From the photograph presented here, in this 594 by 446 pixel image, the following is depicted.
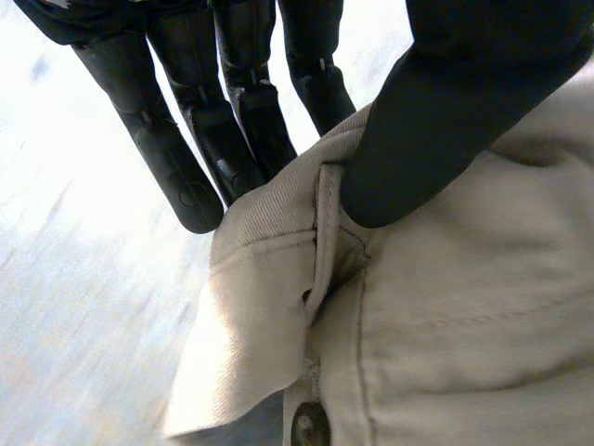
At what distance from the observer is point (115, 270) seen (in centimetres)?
56.7

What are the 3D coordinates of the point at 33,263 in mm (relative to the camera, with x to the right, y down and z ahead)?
(-408, 58, 558)

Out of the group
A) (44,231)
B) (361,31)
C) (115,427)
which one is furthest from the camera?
(361,31)

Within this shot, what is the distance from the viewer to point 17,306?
0.533m

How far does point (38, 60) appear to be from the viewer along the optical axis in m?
0.705

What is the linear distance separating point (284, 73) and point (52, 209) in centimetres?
49.9

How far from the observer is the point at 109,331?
532mm

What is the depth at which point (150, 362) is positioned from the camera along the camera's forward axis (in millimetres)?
521

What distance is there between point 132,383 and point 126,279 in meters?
0.153

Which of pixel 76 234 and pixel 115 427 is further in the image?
pixel 76 234

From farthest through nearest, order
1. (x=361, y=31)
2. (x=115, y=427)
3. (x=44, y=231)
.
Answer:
(x=361, y=31), (x=44, y=231), (x=115, y=427)

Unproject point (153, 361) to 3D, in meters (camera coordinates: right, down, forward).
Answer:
(-0.208, 0.196, 0.522)

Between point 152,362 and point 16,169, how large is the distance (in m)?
0.409

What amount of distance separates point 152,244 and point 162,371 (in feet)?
0.640

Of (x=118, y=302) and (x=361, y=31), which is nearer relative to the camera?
(x=118, y=302)

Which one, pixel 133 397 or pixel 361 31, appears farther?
pixel 361 31

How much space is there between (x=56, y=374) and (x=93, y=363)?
0.161ft

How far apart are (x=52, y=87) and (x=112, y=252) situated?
1.195 ft

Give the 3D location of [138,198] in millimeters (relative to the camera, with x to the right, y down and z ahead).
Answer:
(-270, -47, 617)

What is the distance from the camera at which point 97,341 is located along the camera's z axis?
0.525 metres

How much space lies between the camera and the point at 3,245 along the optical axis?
1.850 feet

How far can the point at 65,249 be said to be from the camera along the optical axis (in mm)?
571

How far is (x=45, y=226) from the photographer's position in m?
0.582
